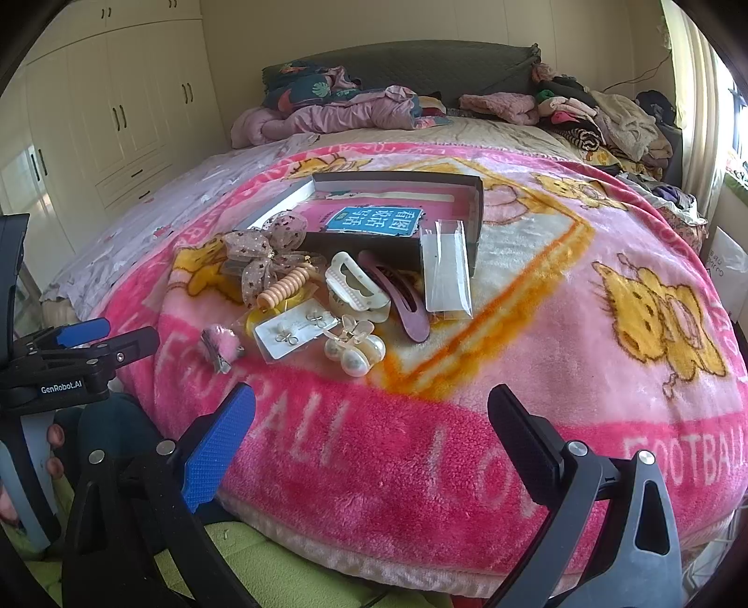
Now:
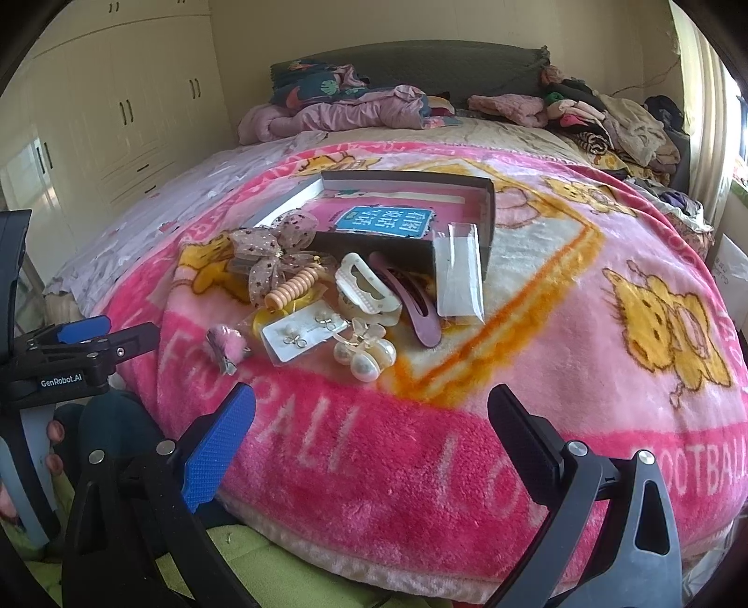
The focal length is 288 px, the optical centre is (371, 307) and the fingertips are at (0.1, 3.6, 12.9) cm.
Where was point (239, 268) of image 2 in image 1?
[232, 269]
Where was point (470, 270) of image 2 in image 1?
[457, 266]
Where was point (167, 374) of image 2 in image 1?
[163, 375]
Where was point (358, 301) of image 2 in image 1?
[347, 299]
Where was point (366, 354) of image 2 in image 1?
[356, 350]
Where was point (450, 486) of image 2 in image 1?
[440, 477]
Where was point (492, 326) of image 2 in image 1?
[480, 320]
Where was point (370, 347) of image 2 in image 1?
[359, 342]
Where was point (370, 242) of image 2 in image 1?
[360, 242]
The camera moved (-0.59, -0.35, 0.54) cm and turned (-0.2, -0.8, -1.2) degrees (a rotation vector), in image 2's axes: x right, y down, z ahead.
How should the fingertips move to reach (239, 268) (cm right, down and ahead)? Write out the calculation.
Match in image 1: (232, 269)
Lens distortion: small
Corrected for the turn = (232, 269) rotated by (0.2, 0.8, 1.2) degrees = (238, 265)
Shift in y = 265 - 268 = -3 px, too small to triangulate
Estimated depth ~ 28.3 cm
Right of the camera ~ -14.1 cm
Down from the camera ~ -4.2 cm
Offset = (right, down, depth) - fingertips = (-14.1, -4.2, 28.3) - (0.1, 3.6, 12.9) = (-14.2, -7.8, 15.4) cm
Would the fingertips close on that exact spot? no
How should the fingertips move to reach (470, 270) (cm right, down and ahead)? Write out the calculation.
Match in image 1: (457, 266)
Lens distortion: small
Corrected for the turn = (457, 266) rotated by (0.2, 0.8, 1.2) degrees = (462, 267)
Shift in x = 462 - 470 = -8 px, too small to triangulate
Estimated depth ~ 23.5 cm
Right of the camera ~ 8.5 cm
Down from the camera ~ -3.2 cm
Offset = (right, down, depth) - fingertips = (8.5, -3.2, 23.5) - (0.1, 3.6, 12.9) = (8.4, -6.8, 10.6) cm
Would the fingertips close on that exact spot? no
